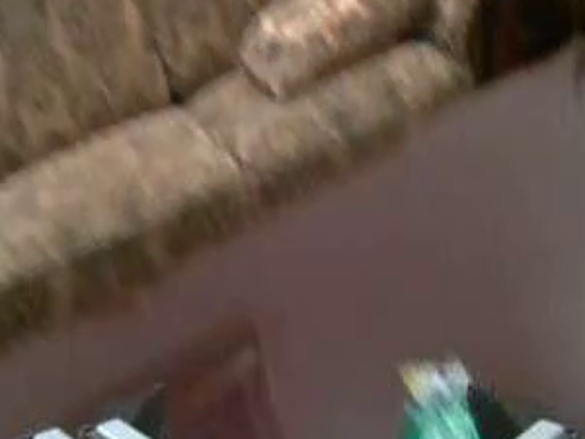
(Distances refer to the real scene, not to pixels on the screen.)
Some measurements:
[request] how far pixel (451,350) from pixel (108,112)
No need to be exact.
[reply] Roughly 1.3 metres in a straight line.
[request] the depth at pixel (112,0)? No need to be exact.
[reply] Around 1.7 metres.
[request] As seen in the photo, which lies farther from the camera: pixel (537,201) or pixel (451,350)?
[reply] My answer is pixel (537,201).
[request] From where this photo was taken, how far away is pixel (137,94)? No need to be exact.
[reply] About 1.7 metres from the camera.
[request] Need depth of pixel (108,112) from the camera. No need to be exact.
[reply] Close to 1.7 metres.
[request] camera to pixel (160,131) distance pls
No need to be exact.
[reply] Pixel (160,131) sits about 1.5 metres away.
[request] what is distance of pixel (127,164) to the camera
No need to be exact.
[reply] Somewhere near 1.4 metres.
